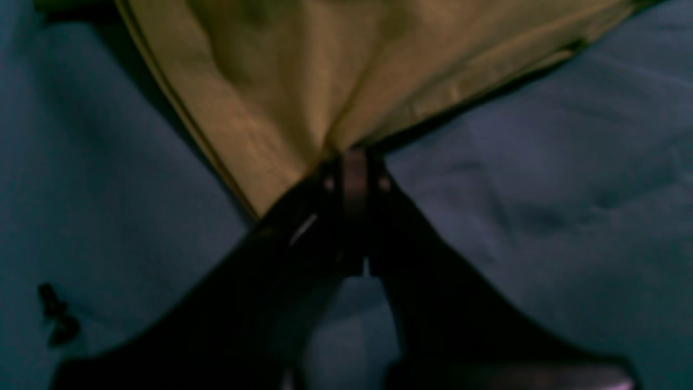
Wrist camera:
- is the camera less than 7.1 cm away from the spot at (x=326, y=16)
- No
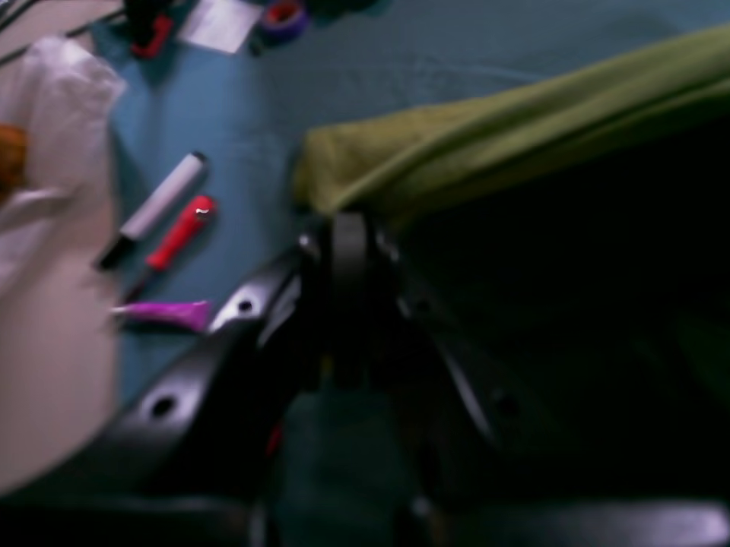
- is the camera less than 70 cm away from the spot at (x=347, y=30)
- Yes
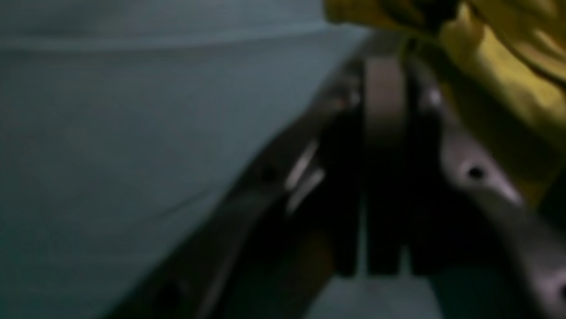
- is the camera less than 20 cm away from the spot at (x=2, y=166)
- No
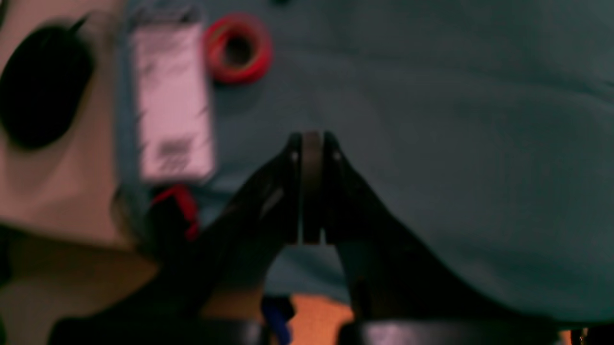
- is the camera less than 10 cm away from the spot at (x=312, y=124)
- No
